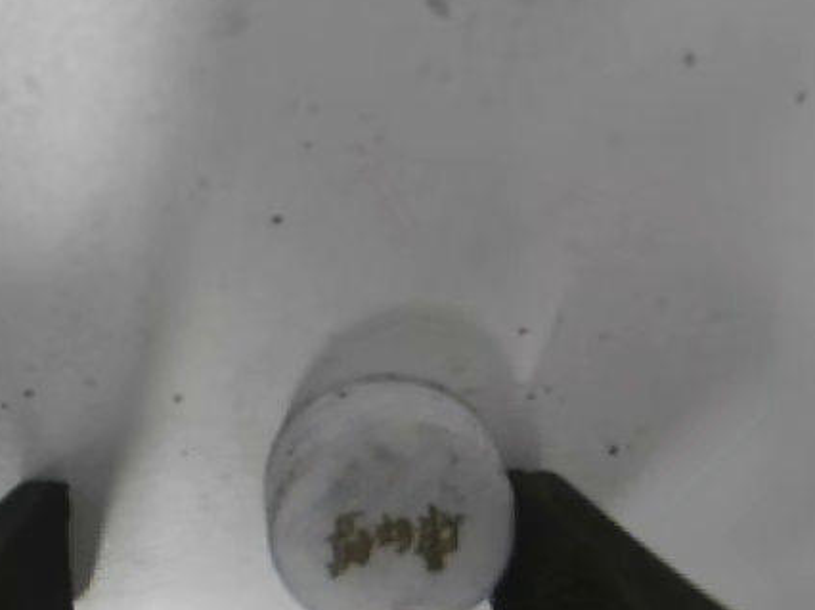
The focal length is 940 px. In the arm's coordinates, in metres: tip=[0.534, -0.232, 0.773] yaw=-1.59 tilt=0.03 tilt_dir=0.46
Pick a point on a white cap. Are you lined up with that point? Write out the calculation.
White cap: at (389, 509)
Going straight down, the gripper lands at: (288, 546)
Error right in the image ≈ 0.012 m
Error up in the image ≈ 0.013 m
Image right, in the arm's axes = (cos(yaw), sin(yaw)) = (cos(-1.59), sin(-1.59)) = (-0.019, -1.000)
Image up, in the arm's axes = (-sin(yaw), cos(yaw)) = (1.000, -0.019)
Move = error right × image right + error up × image up = 0.012 × (-0.019, -1.000) + 0.013 × (1.000, -0.019) = (0.013, -0.012) m
Target = tip + move = (0.534, -0.232) + (0.013, -0.012) = (0.547, -0.244) m
Length of the move = √(0.013² + (-0.012)²) = 0.018 m
Lined up (within 0.02 m)? 0.018 < 0.02, so yes
